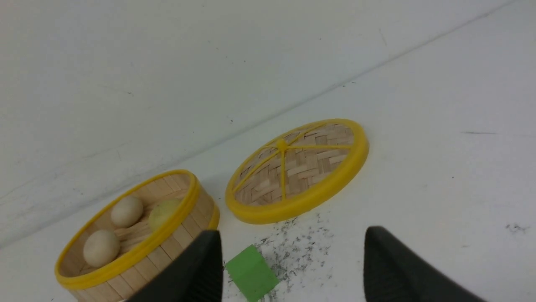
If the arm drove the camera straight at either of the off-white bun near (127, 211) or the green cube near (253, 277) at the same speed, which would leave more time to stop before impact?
the off-white bun

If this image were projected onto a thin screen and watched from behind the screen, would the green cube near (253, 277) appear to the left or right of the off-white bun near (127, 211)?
left

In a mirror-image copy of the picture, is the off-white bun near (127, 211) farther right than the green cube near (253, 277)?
yes

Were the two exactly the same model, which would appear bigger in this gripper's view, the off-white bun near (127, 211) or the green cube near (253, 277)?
the green cube

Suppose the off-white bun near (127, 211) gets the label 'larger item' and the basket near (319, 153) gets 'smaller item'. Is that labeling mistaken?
yes

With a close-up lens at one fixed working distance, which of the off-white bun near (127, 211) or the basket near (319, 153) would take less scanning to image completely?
the off-white bun

